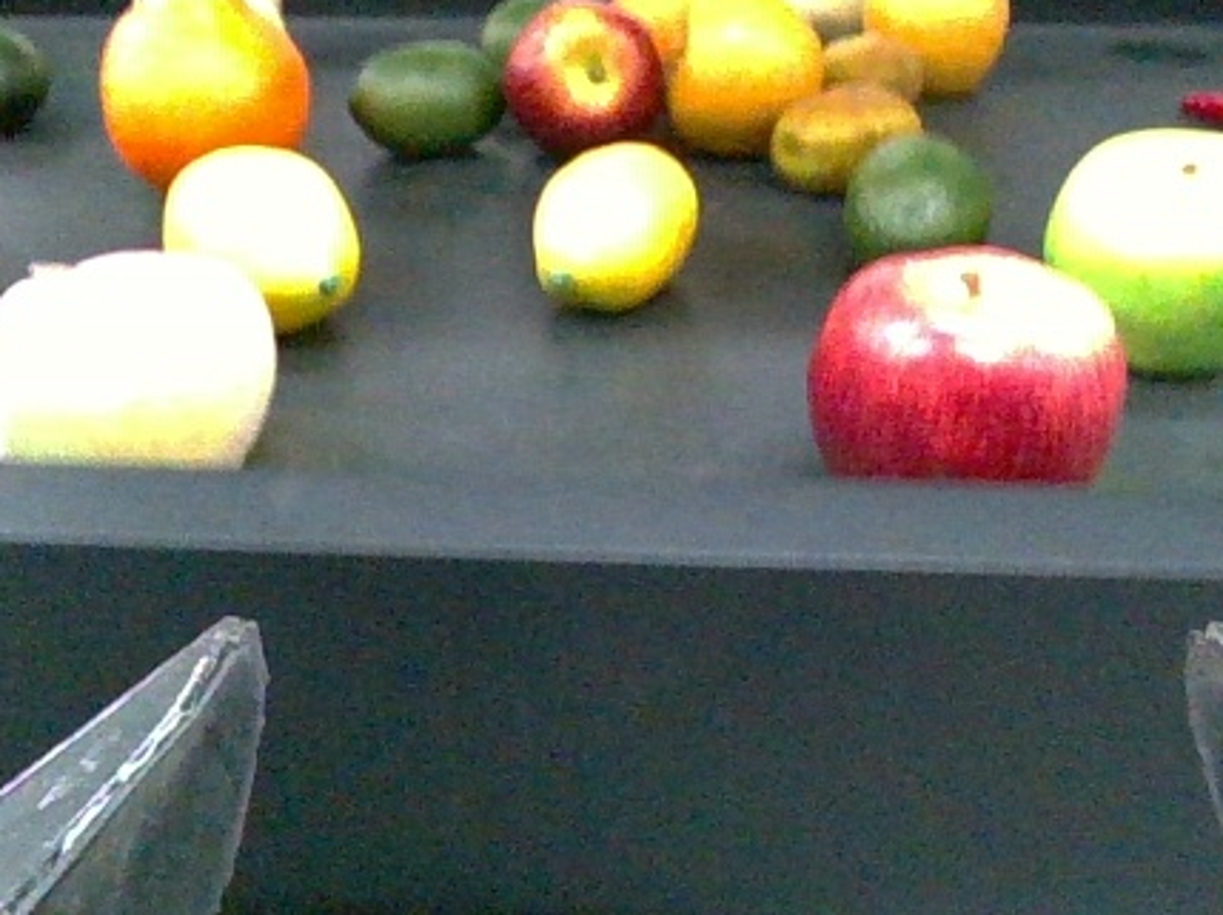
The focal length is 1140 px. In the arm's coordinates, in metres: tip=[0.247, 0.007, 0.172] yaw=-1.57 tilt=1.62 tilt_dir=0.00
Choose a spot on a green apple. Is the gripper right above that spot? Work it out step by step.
Green apple: pixel (1181, 246)
Going straight down, the gripper lands: below the picture
Error right in the picture ≈ 0.167 m
Error up in the picture ≈ 0.265 m
Picture right, in the arm's axes = (cos(yaw), sin(yaw)) = (cos(-1.57), sin(-1.57)) = (0.001, -1.000)
Picture up, in the arm's axes = (-sin(yaw), cos(yaw)) = (1.000, 0.001)
Move = error right × picture right + error up × picture up = 0.167 × (0.001, -1.000) + 0.265 × (1.000, 0.001) = (0.265, -0.167) m
Target = tip + move = (0.247, 0.007) + (0.265, -0.167) = (0.512, -0.160) m
Distance to move = √(0.265² + (-0.167)²) = 0.313 m
Lined up (within 0.02 m)? 0.313 ≥ 0.02, so no
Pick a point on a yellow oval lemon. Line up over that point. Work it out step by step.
Yellow oval lemon: pixel (617, 223)
Going straight down, the gripper lands: below the picture
Error right in the picture ≈ -0.013 m
Error up in the picture ≈ 0.333 m
Picture right, in the arm's axes = (cos(yaw), sin(yaw)) = (cos(-1.57), sin(-1.57)) = (0.001, -1.000)
Picture up, in the arm's axes = (-sin(yaw), cos(yaw)) = (1.000, 0.001)
Move = error right × picture right + error up × picture up = -0.013 × (0.001, -1.000) + 0.333 × (1.000, 0.001) = (0.333, 0.013) m
Target = tip + move = (0.247, 0.007) + (0.333, 0.013) = (0.580, 0.020) m
Distance to move = √(0.333² + 0.013²) = 0.333 m
Lined up already (within 0.02 m)? 0.333 ≥ 0.02, so no
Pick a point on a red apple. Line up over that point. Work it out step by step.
Red apple: pixel (967, 366)
Going straight down, the gripper lands: below the picture
Error right in the picture ≈ 0.074 m
Error up in the picture ≈ 0.171 m
Picture right, in the arm's axes = (cos(yaw), sin(yaw)) = (cos(-1.57), sin(-1.57)) = (0.001, -1.000)
Picture up, in the arm's axes = (-sin(yaw), cos(yaw)) = (1.000, 0.001)
Move = error right × picture right + error up × picture up = 0.074 × (0.001, -1.000) + 0.171 × (1.000, 0.001) = (0.171, -0.074) m
Target = tip + move = (0.247, 0.007) + (0.171, -0.074) = (0.418, -0.067) m
Distance to move = √(0.171² + (-0.074)²) = 0.186 m
Lined up already (within 0.02 m)? 0.186 ≥ 0.02, so no
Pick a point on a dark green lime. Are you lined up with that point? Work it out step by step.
Dark green lime: pixel (919, 198)
Going straight down, the gripper lands: below the picture
Error right in the picture ≈ 0.107 m
Error up in the picture ≈ 0.364 m
Picture right, in the arm's axes = (cos(yaw), sin(yaw)) = (cos(-1.57), sin(-1.57)) = (0.001, -1.000)
Picture up, in the arm's axes = (-sin(yaw), cos(yaw)) = (1.000, 0.001)
Move = error right × picture right + error up × picture up = 0.107 × (0.001, -1.000) + 0.364 × (1.000, 0.001) = (0.364, -0.107) m
Target = tip + move = (0.247, 0.007) + (0.364, -0.107) = (0.611, -0.100) m
Distance to move = √(0.364² + (-0.107)²) = 0.379 m
Lined up (within 0.02 m)? 0.379 ≥ 0.02, so no
